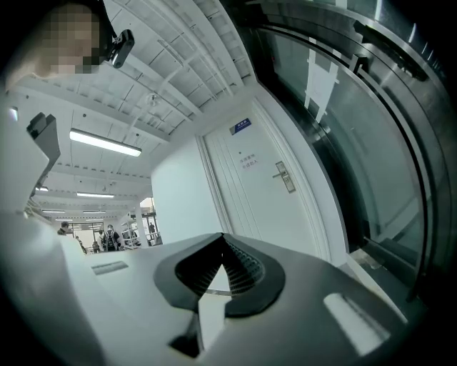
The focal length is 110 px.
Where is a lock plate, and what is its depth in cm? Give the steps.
Location: (285, 176)
Edge pixels: (278, 162), (293, 192)
Span in the image = √((293 - 278)² + (192 - 162)²) = 34 px
True span ≈ 33.9 cm
Distance from the camera = focal length · true span / span in the image = 110 · 33.9 / 34 = 109.7 cm
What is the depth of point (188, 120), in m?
1.688
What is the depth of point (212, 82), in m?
1.283
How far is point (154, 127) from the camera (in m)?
1.684
